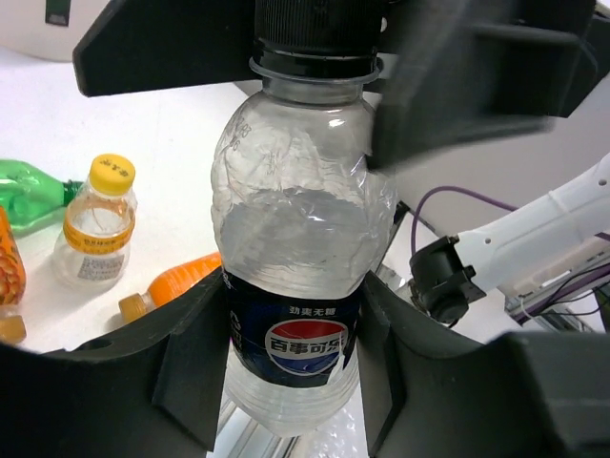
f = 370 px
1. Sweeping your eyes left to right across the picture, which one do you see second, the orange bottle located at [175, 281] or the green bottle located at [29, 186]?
The orange bottle.
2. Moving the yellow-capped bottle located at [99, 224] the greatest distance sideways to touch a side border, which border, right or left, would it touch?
Right.
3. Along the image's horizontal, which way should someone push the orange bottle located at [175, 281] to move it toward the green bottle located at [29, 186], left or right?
Left.
